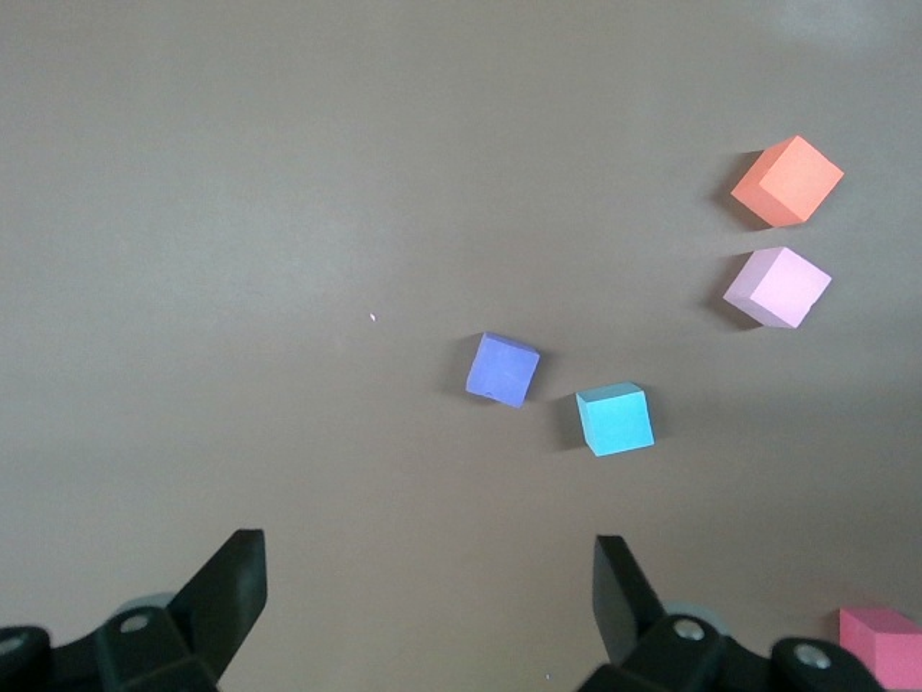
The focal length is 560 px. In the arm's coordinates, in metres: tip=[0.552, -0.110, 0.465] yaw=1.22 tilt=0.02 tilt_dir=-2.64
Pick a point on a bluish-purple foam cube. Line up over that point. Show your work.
Bluish-purple foam cube: pixel (504, 366)
Spot straight below the gripper: (462, 375)
Gap right in the picture ~ 0.044 m
Gap up in the picture ~ 0.015 m
Picture right, in the arm's axes = (cos(yaw), sin(yaw)) = (cos(1.22), sin(1.22)) = (0.344, 0.939)
Picture up, in the arm's axes = (-sin(yaw), cos(yaw)) = (-0.939, 0.344)
Move = gap right * picture right + gap up * picture up = 0.044 * (0.344, 0.939) + 0.015 * (-0.939, 0.344) = (0.001, 0.046) m
Goal = tip + move = (0.552, -0.110) + (0.001, 0.046) = (0.553, -0.064) m
Distance to move = sqrt(0.001**2 + 0.046**2) = 0.046 m
Already lined up (within 0.02 m)? 0.046 >= 0.02, so no
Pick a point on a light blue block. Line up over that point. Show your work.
Light blue block: pixel (612, 411)
Spot straight below the gripper: (462, 375)
Gap right in the picture ~ 0.156 m
Gap up in the picture ~ -0.033 m
Picture right, in the arm's axes = (cos(yaw), sin(yaw)) = (cos(1.22), sin(1.22)) = (0.344, 0.939)
Picture up, in the arm's axes = (-sin(yaw), cos(yaw)) = (-0.939, 0.344)
Move = gap right * picture right + gap up * picture up = 0.156 * (0.344, 0.939) + (-0.033) * (-0.939, 0.344) = (0.085, 0.135) m
Goal = tip + move = (0.552, -0.110) + (0.085, 0.135) = (0.637, 0.025) m
Distance to move = sqrt(0.085**2 + 0.135**2) = 0.160 m
Already lined up (within 0.02 m)? 0.160 >= 0.02, so no
